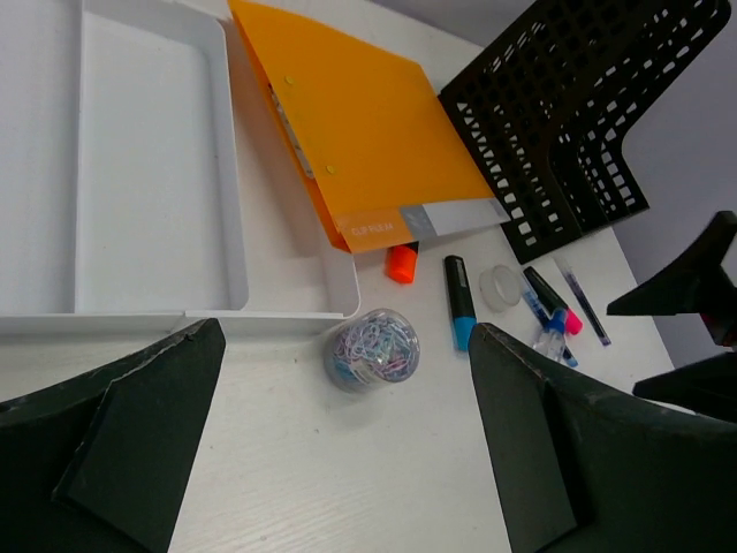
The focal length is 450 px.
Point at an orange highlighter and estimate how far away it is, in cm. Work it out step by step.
Position in the image: (403, 256)
Endpoints: (387, 260), (415, 263)
Apparent size = √((415 - 387)² + (263 - 260)²) = 28 px
Actual size ≈ 2.8 cm
Depth = focal length · actual size / apparent size = 450 · 2.8 / 28 = 45.0 cm
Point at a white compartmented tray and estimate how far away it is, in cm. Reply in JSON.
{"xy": [131, 227], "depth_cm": 31.5}
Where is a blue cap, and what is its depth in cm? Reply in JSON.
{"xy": [556, 323], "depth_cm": 53.4}
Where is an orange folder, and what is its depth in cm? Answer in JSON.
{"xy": [387, 169], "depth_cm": 42.8}
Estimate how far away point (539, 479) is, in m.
0.09
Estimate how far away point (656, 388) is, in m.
0.34
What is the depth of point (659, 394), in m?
0.34
